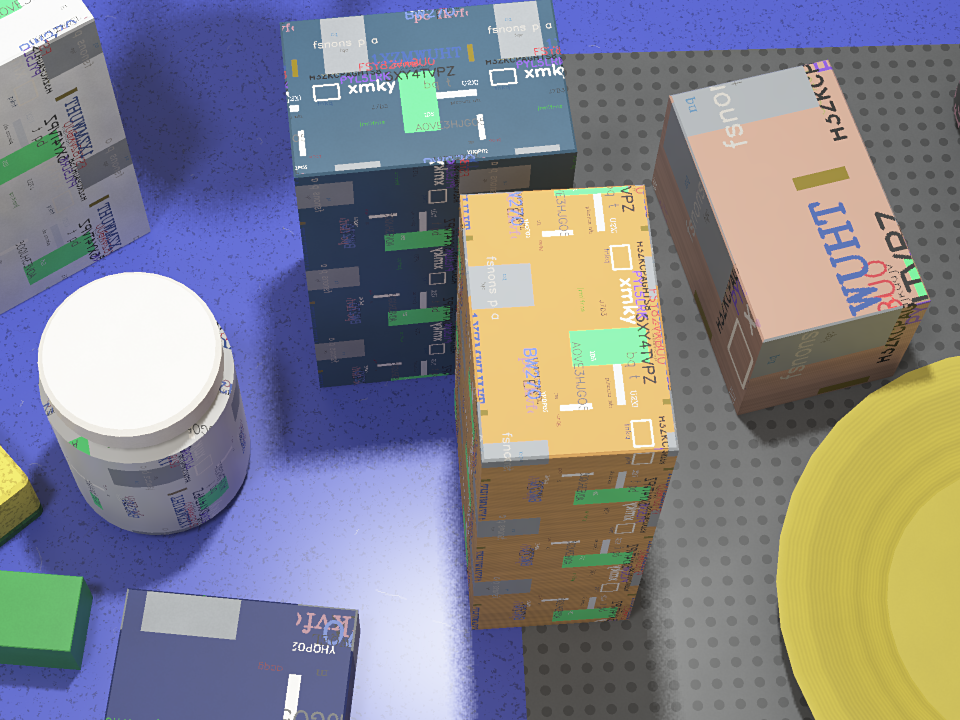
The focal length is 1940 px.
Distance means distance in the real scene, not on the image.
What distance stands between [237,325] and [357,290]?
0.344 feet

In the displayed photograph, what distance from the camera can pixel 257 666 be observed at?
73.0 cm

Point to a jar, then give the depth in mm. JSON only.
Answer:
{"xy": [145, 402], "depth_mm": 697}

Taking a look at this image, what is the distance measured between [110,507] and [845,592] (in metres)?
0.29

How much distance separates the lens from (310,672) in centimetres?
73.0

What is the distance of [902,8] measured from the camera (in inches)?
35.50

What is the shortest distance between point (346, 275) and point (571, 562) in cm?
13.5

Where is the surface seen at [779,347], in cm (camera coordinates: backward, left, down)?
(-75.6, -11.7, -0.5)

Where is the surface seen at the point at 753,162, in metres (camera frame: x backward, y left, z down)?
(-0.781, -0.110, -0.079)

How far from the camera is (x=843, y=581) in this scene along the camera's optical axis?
769 mm

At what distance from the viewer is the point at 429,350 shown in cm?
79.1

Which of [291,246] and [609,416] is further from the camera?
[291,246]

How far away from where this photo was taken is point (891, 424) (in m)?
0.80

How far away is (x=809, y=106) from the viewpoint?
2.602 ft

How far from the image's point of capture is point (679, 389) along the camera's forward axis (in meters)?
0.81

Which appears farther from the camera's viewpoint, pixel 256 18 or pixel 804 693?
pixel 256 18

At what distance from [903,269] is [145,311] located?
293 mm
